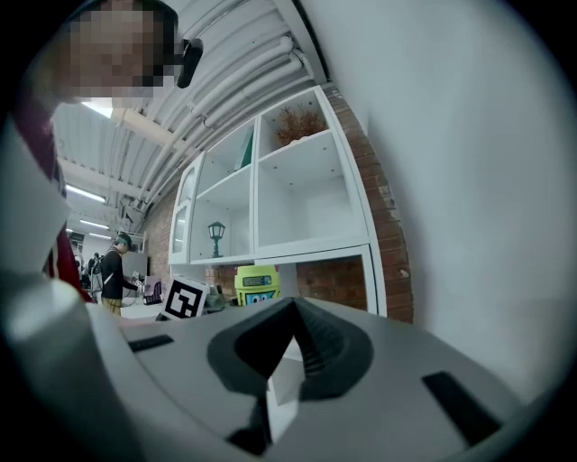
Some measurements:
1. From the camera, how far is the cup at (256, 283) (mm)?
211 mm
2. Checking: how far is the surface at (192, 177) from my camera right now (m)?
0.696 m
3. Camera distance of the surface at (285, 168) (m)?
0.481 m
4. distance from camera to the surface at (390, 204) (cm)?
51.1 cm
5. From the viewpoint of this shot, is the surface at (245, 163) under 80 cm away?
yes
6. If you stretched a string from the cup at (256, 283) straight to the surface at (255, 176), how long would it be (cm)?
34.8 cm
